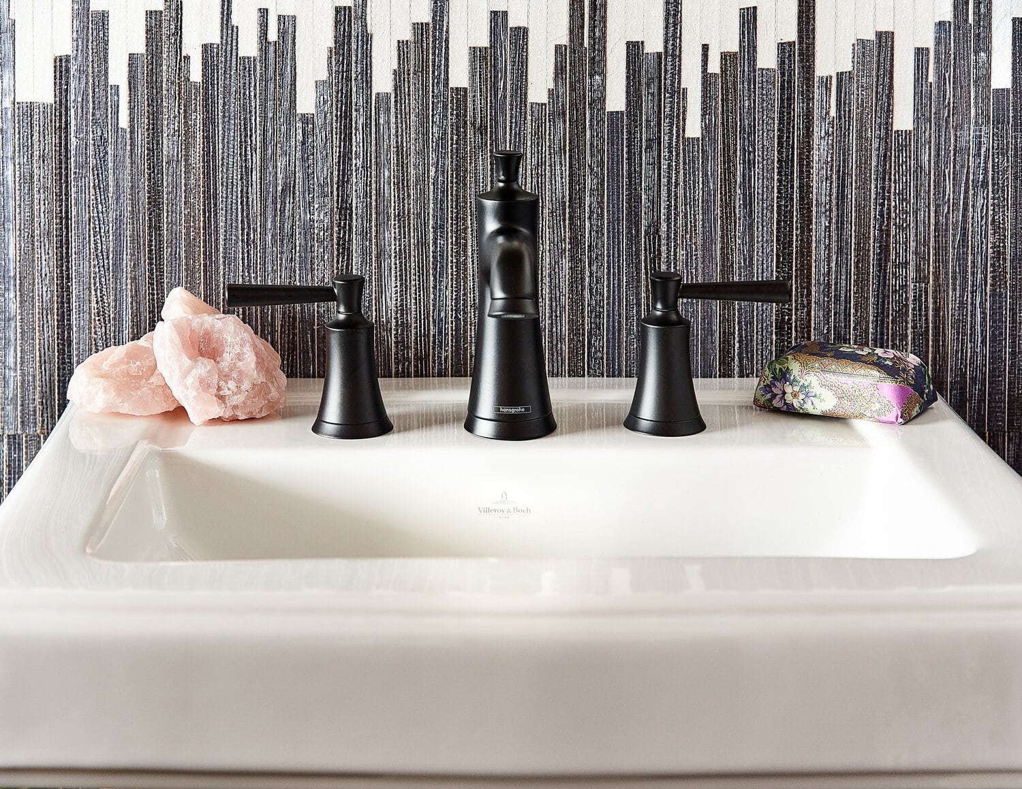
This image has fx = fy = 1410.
**Question:** Taking depth into account, what's the distance between the pink rose quartz stone near column 219, row 367 and the black lever handle near column 300, row 293? Reply in plain English.
**Answer:** 0.081 metres

**Question:** Find the distance between the faucet body and the camera. Reply in plain English.
**Answer:** I'd estimate 0.894 metres.

**Question:** So how far away from us is the spot at column 937, row 201 in this picture? Reply in plain English.
**Answer:** It's roughly 1.020 metres from the lens.

**Question:** Is the black lever handle near column 300, row 293 nearer than 2 metres to the camera or not? True or false?
**Answer:** true

**Question:** How far does the spot at column 611, row 294 sit from the faucet body near column 508, row 314? Reply in plain English.
**Answer:** Best guess: 0.162 metres.

**Question:** From this vantage point, how far off is the spot at column 611, row 294? Reply in plain English.
**Answer:** That's 1.036 metres.

**Question:** Estimate the camera's range to the pink rose quartz stone near column 219, row 367. Reply in plain English.
**Answer:** Roughly 0.943 metres from the viewpoint.

